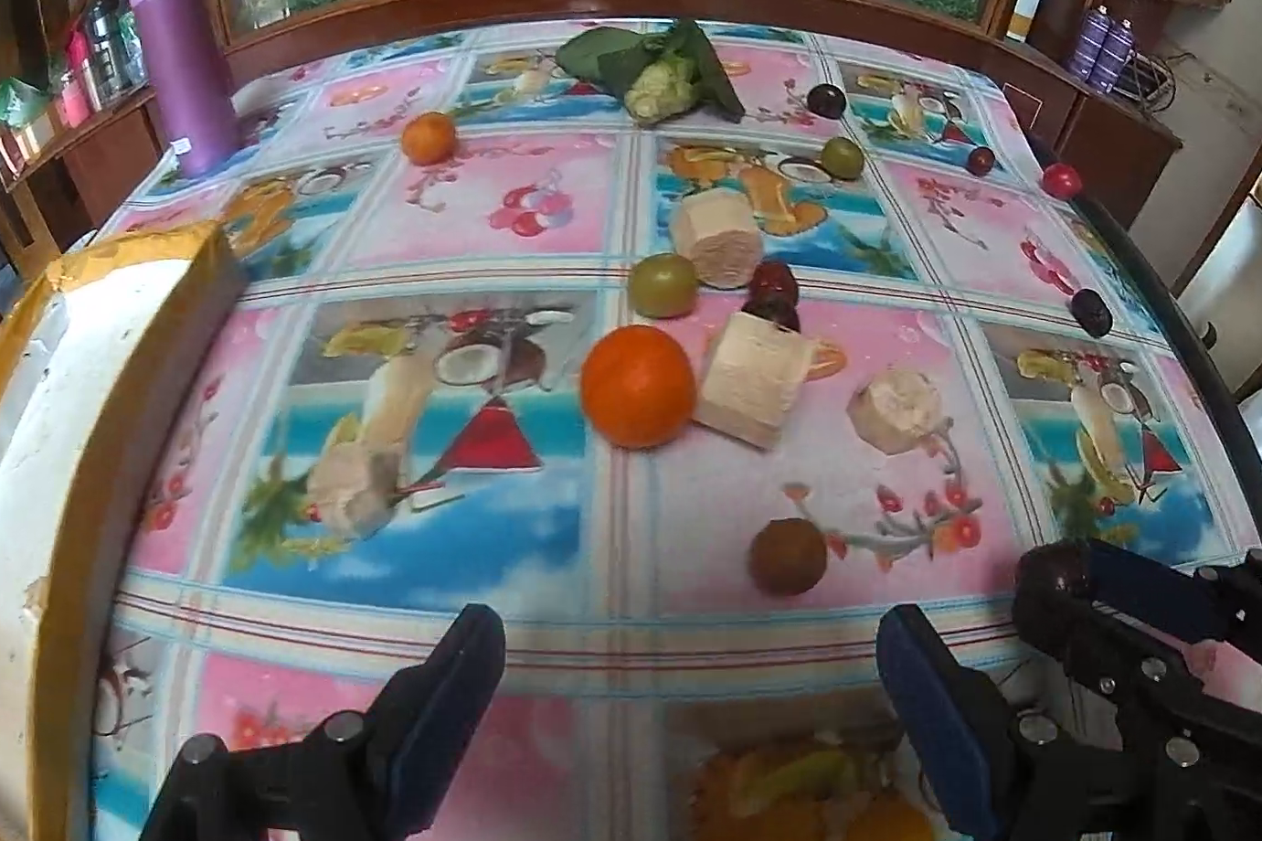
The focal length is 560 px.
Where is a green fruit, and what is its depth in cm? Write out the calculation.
Location: (663, 285)
Edges: (626, 288), (700, 284)
Size in pixels = sqrt((700 - 626)^2 + (288 - 284)^2) = 74 px
Actual size ≈ 2.6 cm
Depth = focal length * actual size / size in pixels = 560 * 2.6 / 74 = 19.7 cm
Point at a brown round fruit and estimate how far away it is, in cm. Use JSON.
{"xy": [787, 555], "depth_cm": 13.9}
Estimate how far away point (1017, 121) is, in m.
0.368
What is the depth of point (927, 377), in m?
0.203
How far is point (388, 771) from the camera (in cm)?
6.2
